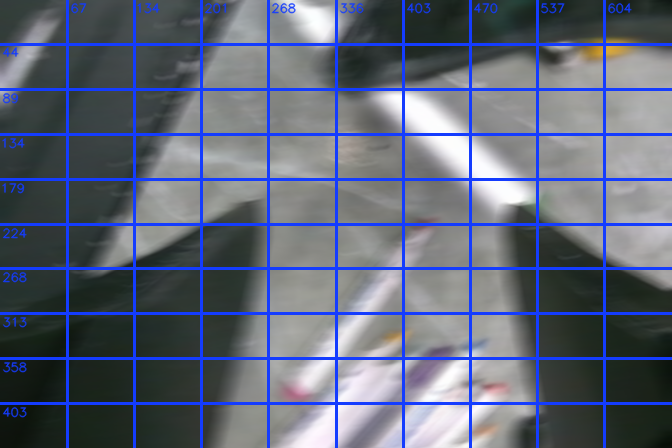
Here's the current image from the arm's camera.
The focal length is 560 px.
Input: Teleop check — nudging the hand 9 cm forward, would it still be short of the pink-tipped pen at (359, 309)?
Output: No.
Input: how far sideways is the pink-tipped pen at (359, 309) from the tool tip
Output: Left: 1.6 cm.
